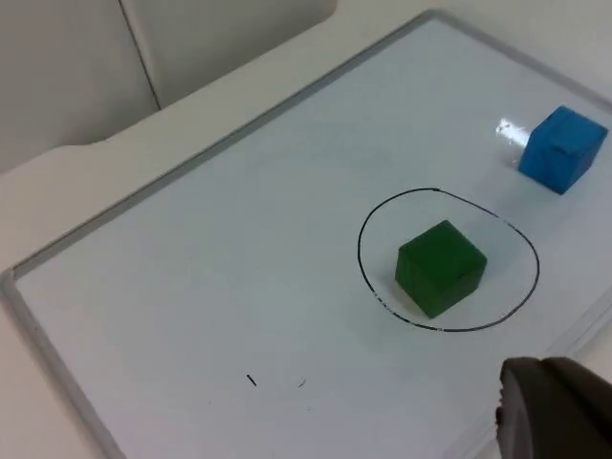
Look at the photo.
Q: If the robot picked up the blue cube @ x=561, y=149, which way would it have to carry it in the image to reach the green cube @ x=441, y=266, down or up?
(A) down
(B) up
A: A
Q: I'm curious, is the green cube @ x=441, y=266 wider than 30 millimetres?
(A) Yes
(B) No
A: A
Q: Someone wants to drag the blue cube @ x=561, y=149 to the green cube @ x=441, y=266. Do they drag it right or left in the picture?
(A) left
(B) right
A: A
